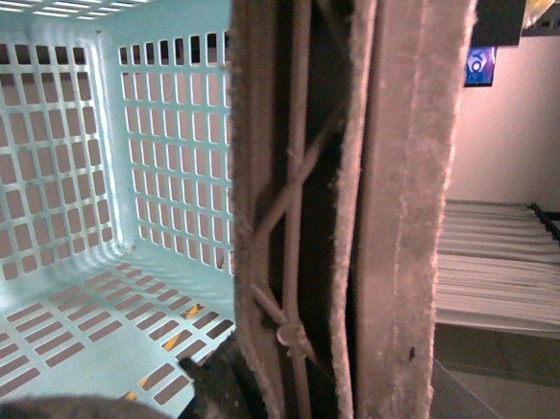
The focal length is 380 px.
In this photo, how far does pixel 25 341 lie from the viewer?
26.8 centimetres

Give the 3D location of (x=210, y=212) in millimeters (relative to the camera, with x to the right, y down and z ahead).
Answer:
(-56, 2, 309)

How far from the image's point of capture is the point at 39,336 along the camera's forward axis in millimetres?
273

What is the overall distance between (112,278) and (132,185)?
0.087 metres

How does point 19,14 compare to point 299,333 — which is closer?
point 299,333

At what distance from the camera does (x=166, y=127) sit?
31.4 cm

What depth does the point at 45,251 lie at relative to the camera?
0.314 meters

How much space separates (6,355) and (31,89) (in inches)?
7.59

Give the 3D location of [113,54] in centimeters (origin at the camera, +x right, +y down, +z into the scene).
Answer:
(-13.7, -12.8, 31.2)

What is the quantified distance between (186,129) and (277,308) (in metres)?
0.250

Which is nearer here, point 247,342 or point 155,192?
point 247,342

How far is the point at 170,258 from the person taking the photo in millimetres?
354

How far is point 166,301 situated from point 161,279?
0.031 m

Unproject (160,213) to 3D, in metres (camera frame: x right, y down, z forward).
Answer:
(-0.112, 0.004, 0.357)

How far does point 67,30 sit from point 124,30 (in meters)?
0.043

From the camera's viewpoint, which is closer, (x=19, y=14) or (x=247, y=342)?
(x=247, y=342)

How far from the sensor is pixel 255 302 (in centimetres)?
8.0

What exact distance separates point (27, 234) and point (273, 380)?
30.0 cm

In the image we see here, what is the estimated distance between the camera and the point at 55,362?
252 millimetres

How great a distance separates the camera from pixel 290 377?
0.263 feet

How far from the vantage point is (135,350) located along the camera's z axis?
263 mm
